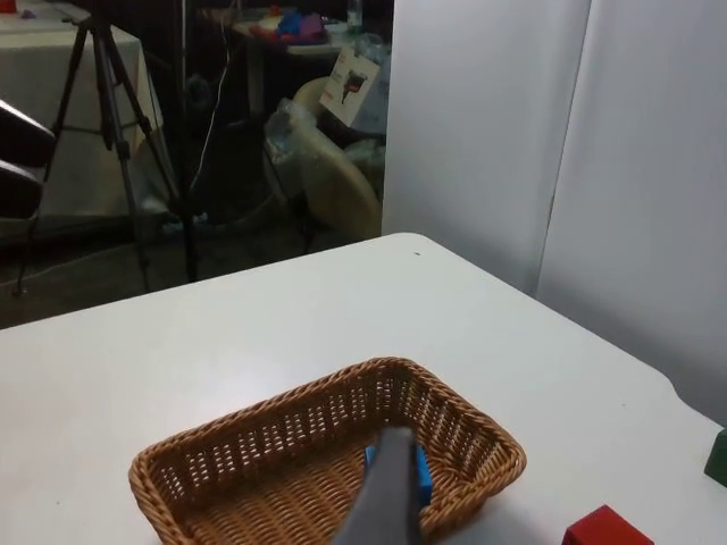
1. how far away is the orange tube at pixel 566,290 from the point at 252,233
Orange tube not visible.
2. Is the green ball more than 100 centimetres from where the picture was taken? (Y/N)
Can't see any green ball.
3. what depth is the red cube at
Roughly 54.6 centimetres.
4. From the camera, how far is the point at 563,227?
Roughly 96.6 centimetres.
